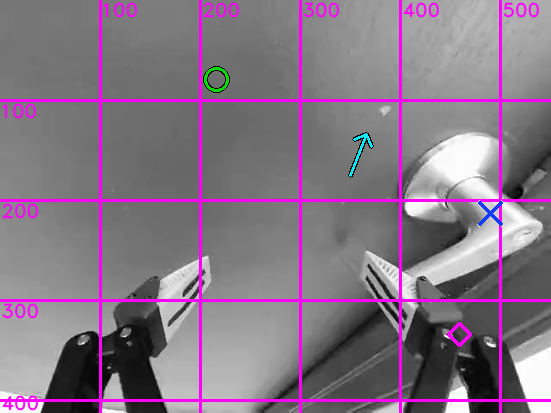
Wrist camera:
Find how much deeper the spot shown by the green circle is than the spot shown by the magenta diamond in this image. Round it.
Something like 2 cm.

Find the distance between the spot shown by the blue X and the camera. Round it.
Close to 13 cm.

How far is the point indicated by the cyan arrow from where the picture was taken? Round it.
Around 15 cm.

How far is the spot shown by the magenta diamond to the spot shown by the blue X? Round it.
The distance is about 8 cm.

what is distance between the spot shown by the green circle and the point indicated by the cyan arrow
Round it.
Somewhere around 11 cm.

